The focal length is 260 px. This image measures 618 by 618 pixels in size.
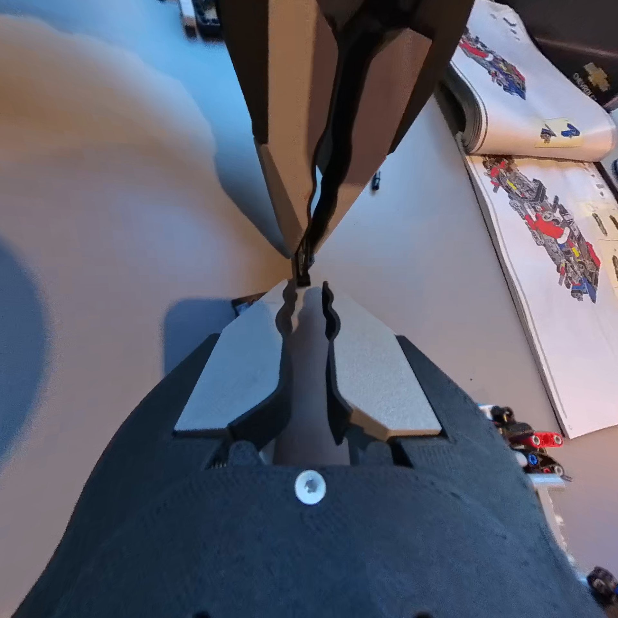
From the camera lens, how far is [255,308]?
0.11m

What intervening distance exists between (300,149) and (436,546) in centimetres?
12.5

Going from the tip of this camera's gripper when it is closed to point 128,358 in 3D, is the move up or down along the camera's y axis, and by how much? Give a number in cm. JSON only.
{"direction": "down", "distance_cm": 3.9}

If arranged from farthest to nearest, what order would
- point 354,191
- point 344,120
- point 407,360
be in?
1. point 354,191
2. point 344,120
3. point 407,360

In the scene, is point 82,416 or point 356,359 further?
point 82,416

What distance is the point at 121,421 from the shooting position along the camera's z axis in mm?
121

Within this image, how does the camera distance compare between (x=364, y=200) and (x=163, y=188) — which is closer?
(x=163, y=188)

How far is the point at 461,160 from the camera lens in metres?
0.24

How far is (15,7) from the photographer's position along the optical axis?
167 mm

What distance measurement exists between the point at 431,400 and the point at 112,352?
0.14 metres

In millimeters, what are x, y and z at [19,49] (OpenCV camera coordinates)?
(-178, -159, 159)

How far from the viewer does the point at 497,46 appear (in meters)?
0.30

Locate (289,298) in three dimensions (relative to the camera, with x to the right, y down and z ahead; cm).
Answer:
(-0.9, -0.5, 12.1)

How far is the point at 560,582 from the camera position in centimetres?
4.2

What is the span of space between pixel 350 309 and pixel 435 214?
0.16m

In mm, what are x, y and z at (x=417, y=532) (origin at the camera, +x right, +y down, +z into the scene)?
(19, 38, 44)

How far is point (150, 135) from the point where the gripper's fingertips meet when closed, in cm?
14.2

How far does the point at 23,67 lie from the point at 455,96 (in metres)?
0.33

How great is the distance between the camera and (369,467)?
0.182 feet

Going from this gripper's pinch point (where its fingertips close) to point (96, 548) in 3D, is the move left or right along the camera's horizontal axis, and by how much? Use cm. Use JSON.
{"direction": "left", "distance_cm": 3.6}

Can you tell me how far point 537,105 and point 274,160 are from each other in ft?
1.09

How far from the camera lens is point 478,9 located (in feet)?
1.07

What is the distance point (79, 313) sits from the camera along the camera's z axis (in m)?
0.13

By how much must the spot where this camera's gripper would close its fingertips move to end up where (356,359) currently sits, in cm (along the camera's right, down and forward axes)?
(1.6, 3.0, -6.8)

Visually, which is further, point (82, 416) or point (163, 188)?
point (163, 188)

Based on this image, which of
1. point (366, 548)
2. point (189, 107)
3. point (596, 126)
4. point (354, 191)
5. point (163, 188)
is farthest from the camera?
point (596, 126)

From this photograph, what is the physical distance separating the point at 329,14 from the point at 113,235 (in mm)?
142
